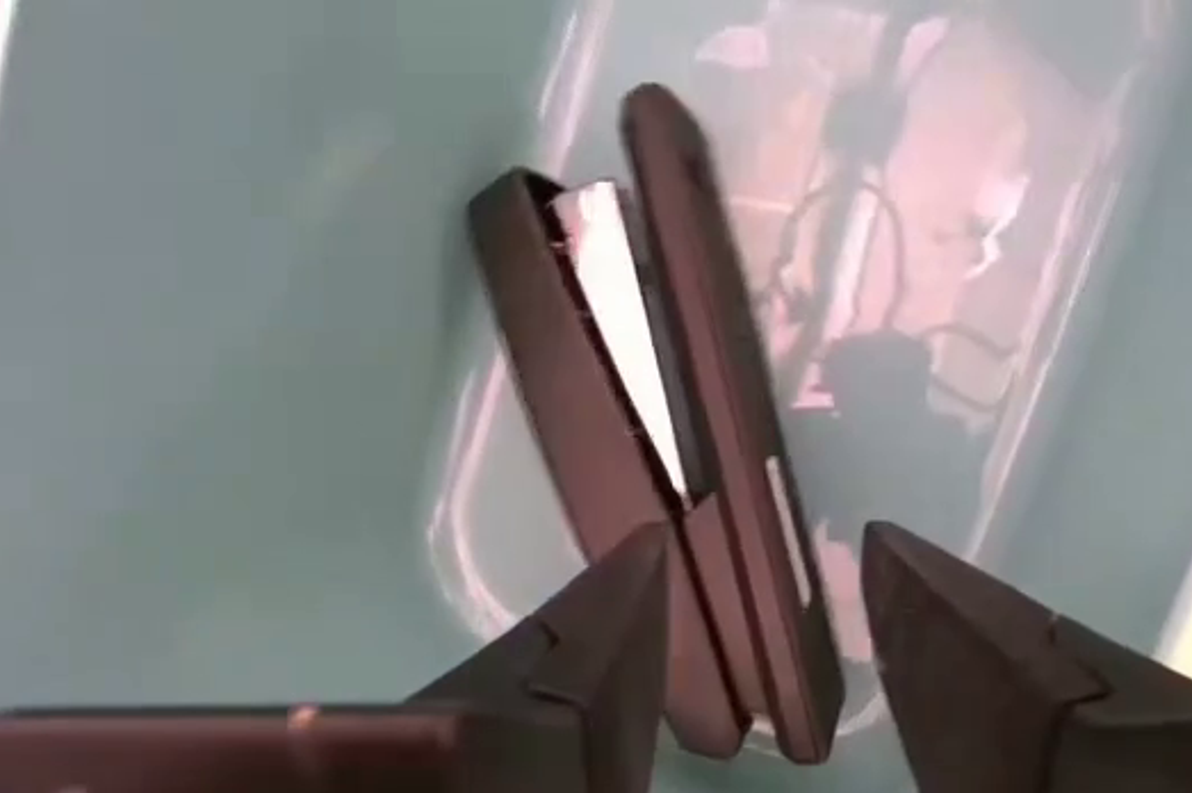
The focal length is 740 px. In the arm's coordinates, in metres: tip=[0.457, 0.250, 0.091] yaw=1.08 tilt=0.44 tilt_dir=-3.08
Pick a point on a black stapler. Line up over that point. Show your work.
Black stapler: at (750, 659)
Going straight down, the gripper lands at: (814, 498)
Offset right in the picture ≈ -0.011 m
Offset up in the picture ≈ -0.034 m
Picture right, in the arm's axes = (cos(yaw), sin(yaw)) = (cos(1.08), sin(1.08)) = (0.471, 0.882)
Picture up, in the arm's axes = (-sin(yaw), cos(yaw)) = (-0.882, 0.471)
Move = offset right × picture right + offset up × picture up = -0.011 × (0.471, 0.882) + (-0.034) × (-0.882, 0.471) = (0.025, -0.026) m
New position = tip + move = (0.457, 0.250) + (0.025, -0.026) = (0.482, 0.224) m
Length of the move = √(0.025² + (-0.026)²) = 0.036 m
Already lined up (within 0.02 m)? 0.036 ≥ 0.02, so no
